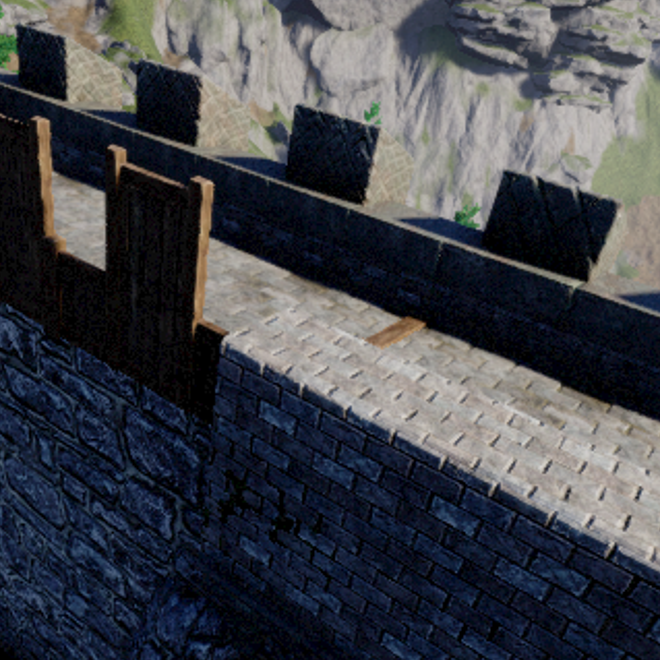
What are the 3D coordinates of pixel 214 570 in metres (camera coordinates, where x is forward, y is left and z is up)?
(6.23, 1.16, -2.40)

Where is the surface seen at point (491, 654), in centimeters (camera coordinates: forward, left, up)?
(467, -118, -240)

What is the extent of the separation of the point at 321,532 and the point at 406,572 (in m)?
0.78

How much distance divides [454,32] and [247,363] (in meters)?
89.4

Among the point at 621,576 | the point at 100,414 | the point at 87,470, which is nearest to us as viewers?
the point at 621,576

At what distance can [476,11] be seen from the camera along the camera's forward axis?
3249 inches

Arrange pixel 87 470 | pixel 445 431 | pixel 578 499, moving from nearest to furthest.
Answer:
1. pixel 578 499
2. pixel 445 431
3. pixel 87 470

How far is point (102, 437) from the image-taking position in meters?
7.53

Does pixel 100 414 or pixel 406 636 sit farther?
pixel 100 414

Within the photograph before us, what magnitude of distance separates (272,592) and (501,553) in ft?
8.05

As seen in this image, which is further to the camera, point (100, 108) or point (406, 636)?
point (100, 108)

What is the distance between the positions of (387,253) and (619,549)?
5.49m

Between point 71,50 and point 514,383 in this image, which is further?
point 71,50

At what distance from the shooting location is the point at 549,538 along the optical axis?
13.7 ft

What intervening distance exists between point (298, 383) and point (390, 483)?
100 centimetres

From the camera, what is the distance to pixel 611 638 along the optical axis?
13.5 ft

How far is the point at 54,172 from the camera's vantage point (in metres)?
11.7

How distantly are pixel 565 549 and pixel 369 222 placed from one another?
18.2ft

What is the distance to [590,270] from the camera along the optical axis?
7.91m

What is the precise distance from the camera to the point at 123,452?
7.39 metres

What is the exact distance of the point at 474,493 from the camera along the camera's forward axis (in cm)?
438

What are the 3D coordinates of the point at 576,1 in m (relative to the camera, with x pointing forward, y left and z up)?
(84.56, -27.51, 36.45)
